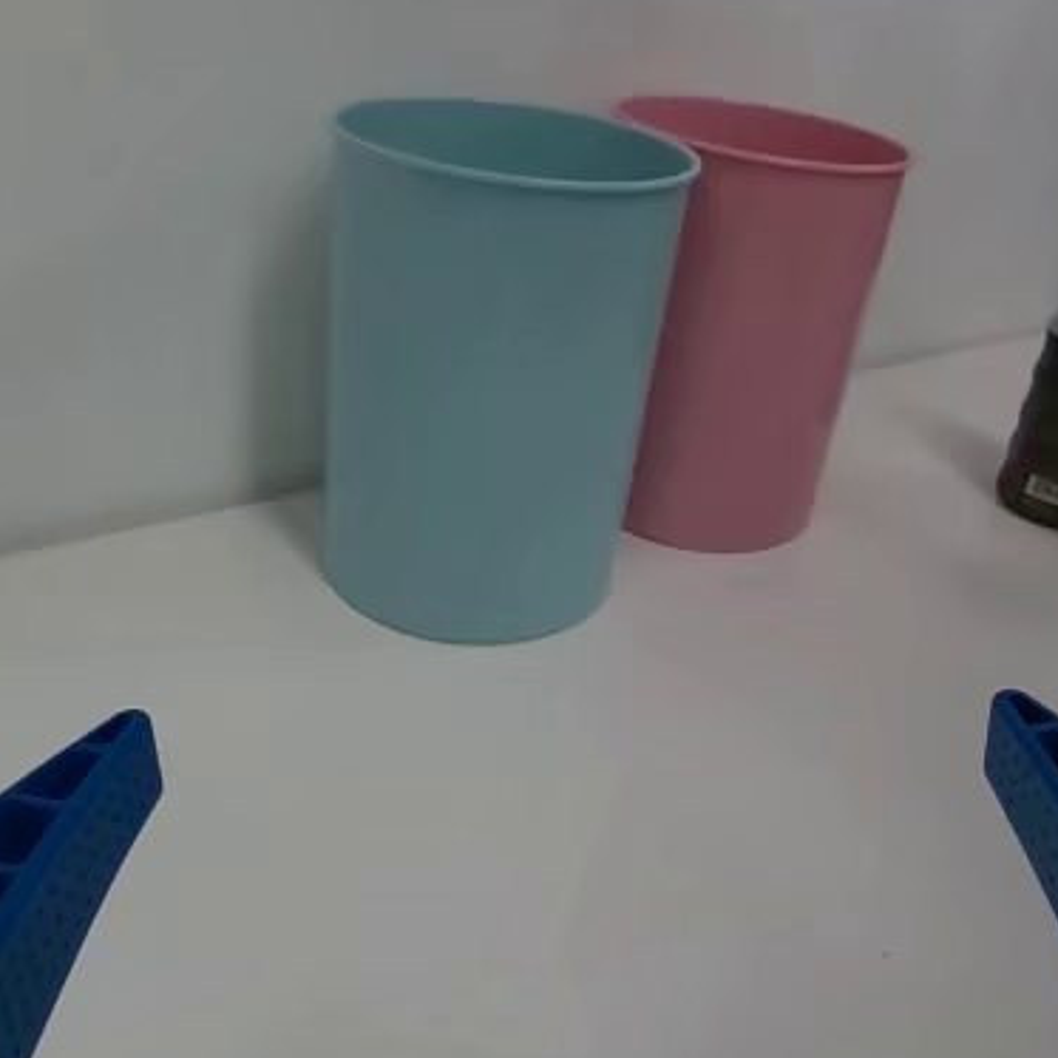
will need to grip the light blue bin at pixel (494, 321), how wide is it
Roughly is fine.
Maybe 13 cm.
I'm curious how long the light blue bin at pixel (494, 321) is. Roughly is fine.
Estimated 26 cm.
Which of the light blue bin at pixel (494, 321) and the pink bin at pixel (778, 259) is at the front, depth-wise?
That's the light blue bin.
